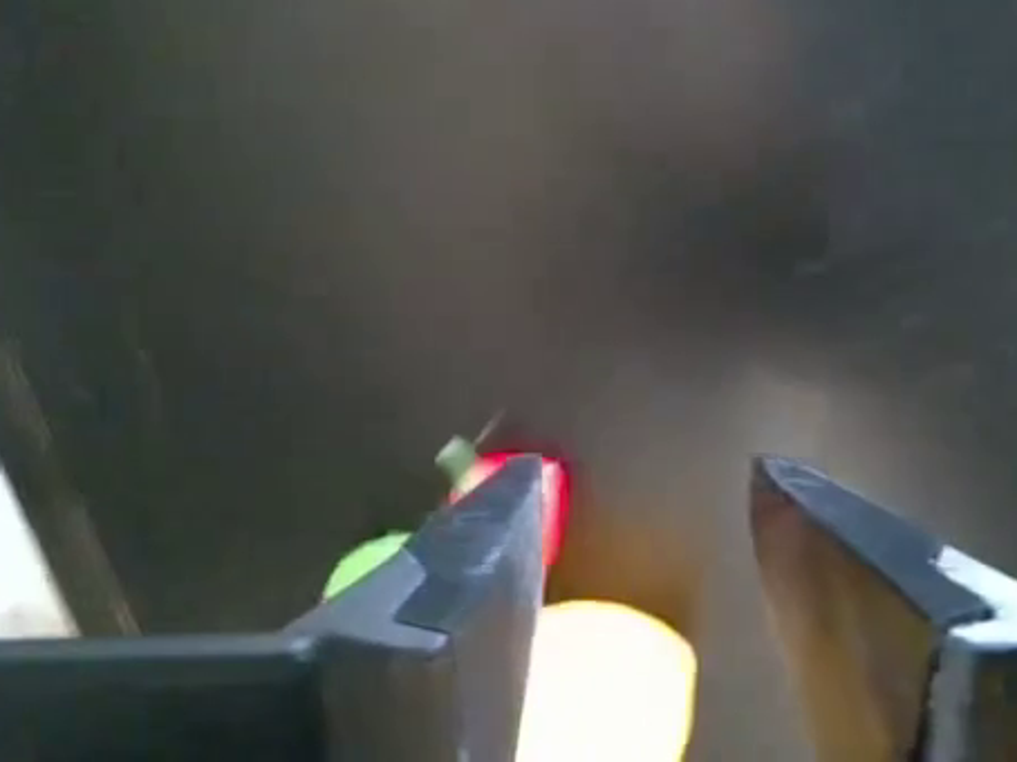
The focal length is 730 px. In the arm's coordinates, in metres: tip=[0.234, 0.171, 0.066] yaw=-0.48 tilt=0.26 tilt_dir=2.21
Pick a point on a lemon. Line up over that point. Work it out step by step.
Lemon: at (601, 677)
Going straight down, the gripper lands at: (703, 367)
Error right in the picture: about -0.016 m
Error up in the picture: about -0.062 m
Picture right, in the arm's axes = (cos(yaw), sin(yaw)) = (cos(-0.48), sin(-0.48)) = (0.887, -0.462)
Picture up, in the arm's axes = (-sin(yaw), cos(yaw)) = (0.462, 0.887)
Move = error right * picture right + error up * picture up = -0.016 * (0.887, -0.462) + (-0.062) * (0.462, 0.887) = (-0.043, -0.048) m
Target = tip + move = (0.234, 0.171) + (-0.043, -0.048) = (0.191, 0.123) m
Distance to move = sqrt((-0.043)^2 + (-0.048)^2) = 0.064 m
Lined up already (within 0.02 m)? 0.064 >= 0.02, so no
